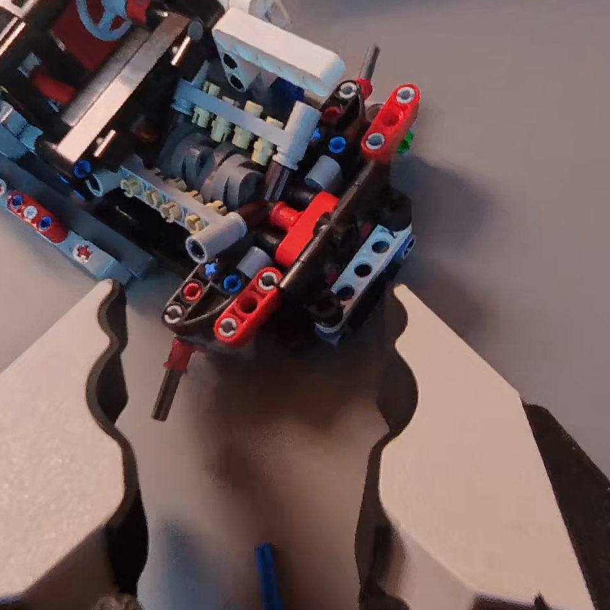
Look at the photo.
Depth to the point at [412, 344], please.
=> 10.9 cm
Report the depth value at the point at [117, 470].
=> 7.4 cm
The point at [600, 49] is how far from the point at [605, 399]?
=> 11.1 cm
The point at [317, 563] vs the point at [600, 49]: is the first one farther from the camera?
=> No
